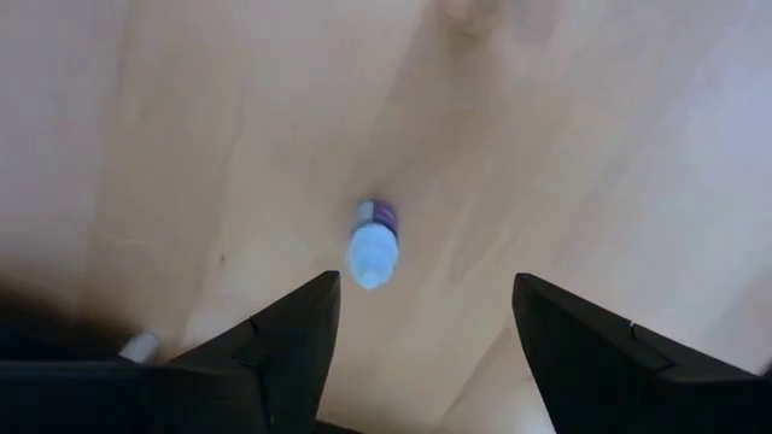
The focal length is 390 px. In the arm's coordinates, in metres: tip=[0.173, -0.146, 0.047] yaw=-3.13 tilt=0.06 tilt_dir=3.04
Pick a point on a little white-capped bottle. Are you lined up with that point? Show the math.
Little white-capped bottle: pixel (373, 246)
Where the gripper would land: (406, 217)
Error right in the picture ≈ -0.014 m
Error up in the picture ≈ 0.001 m
Picture right, in the arm's axes = (cos(yaw), sin(yaw)) = (cos(-3.13), sin(-3.13)) = (-1.000, -0.012)
Picture up, in the arm's axes = (-sin(yaw), cos(yaw)) = (0.012, -1.000)
Move = error right × picture right + error up × picture up = -0.014 × (-1.000, -0.012) + 0.001 × (0.012, -1.000) = (0.014, -0.001) m
New position = tip + move = (0.173, -0.146) + (0.014, -0.001) = (0.187, -0.147) m
Distance to move = √(0.014² + (-0.001)²) = 0.014 m
Lined up (within 0.02 m)? 0.014 < 0.02, so yes
